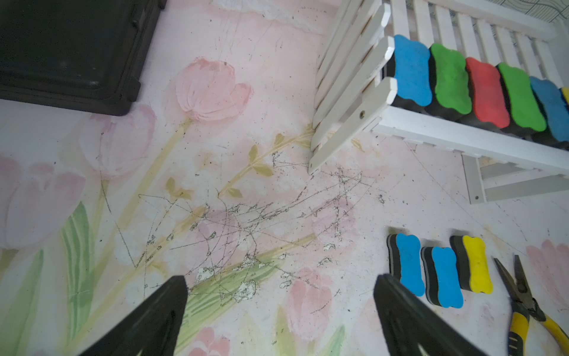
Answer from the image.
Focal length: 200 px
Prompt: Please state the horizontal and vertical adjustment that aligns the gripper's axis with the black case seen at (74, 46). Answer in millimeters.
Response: The in-plane displacement from the gripper axis to the black case seen at (74, 46) amounts to 223 millimeters left and 105 millimeters up.

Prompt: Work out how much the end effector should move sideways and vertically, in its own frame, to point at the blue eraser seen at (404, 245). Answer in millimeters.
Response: The in-plane displacement from the gripper axis to the blue eraser seen at (404, 245) amounts to 168 millimeters right and 117 millimeters down.

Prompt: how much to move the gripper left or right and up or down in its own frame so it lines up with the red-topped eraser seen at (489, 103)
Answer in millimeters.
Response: To center the red-topped eraser seen at (489, 103) on the tool axis, the gripper moves 189 millimeters right and 60 millimeters up.

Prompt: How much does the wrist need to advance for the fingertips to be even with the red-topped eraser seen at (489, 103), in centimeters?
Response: 12.5 centimeters in the pointing direction.

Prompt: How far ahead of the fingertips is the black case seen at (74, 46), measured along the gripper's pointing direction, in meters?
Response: About 0.188 meters, forward only.

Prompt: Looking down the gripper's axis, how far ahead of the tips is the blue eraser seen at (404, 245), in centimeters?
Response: Approximately 13.9 centimeters.

